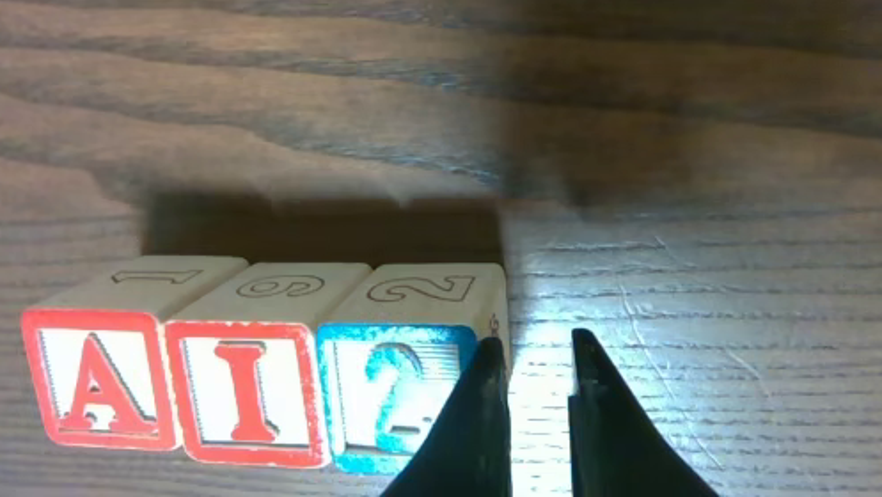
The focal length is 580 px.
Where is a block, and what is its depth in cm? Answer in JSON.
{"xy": [91, 329], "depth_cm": 10.6}
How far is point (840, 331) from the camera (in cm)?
11.9
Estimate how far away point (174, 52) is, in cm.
12.5
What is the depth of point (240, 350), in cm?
10.2
